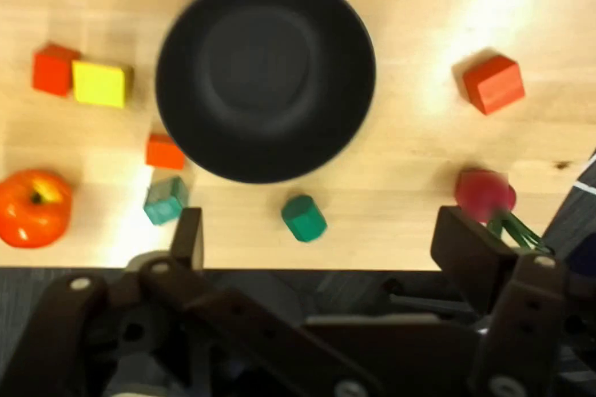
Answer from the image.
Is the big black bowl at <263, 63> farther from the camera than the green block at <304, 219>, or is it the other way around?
The green block.
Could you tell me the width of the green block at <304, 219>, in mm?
Roughly 39mm.
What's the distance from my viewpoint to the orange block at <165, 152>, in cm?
Roughly 40.2cm.
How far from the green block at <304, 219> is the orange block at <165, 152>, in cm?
Roughly 15.6cm.
